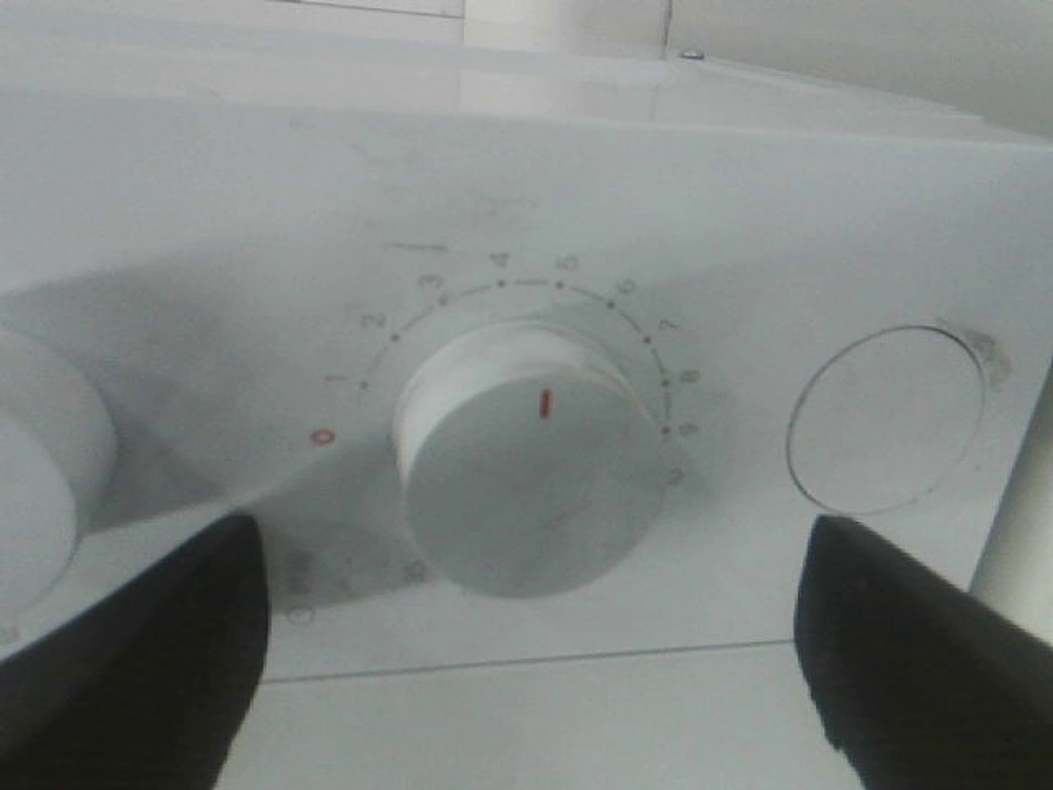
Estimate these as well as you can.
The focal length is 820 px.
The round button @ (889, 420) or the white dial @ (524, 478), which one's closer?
The white dial
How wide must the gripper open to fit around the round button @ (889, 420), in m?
About 0.04 meters
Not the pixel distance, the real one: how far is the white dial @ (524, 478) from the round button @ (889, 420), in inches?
About 3 inches
